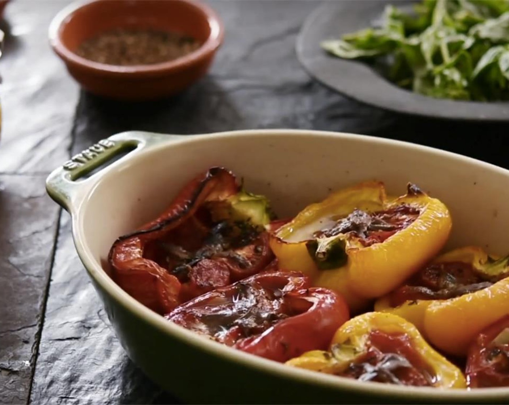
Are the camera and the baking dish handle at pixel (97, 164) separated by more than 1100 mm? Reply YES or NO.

NO

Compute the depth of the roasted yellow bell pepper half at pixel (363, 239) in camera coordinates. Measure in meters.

about 0.578 m

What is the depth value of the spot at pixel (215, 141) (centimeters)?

about 63.3 cm

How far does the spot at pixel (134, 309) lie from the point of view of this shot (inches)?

about 20.0 in

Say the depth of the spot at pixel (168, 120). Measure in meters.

about 0.821 m

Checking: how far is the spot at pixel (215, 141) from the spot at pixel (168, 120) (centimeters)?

about 19.3 cm

